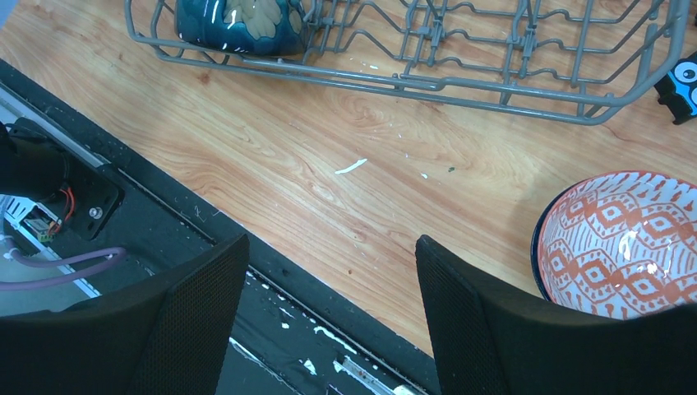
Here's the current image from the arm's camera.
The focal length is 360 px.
Prompt: Looking down from my wrist, is the orange patterned bowl at column 613, row 248 off to my left?
Response: no

Prompt: Tell me the sideways distance I'd have to cover to line up with the rack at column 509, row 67. Reply in plain English.
Response: About 16.0 centimeters right.

Prompt: distance gripper fingertips→the blue bowl at column 257, row 28? Reply in plain English.
Response: That's about 22.0 centimeters.

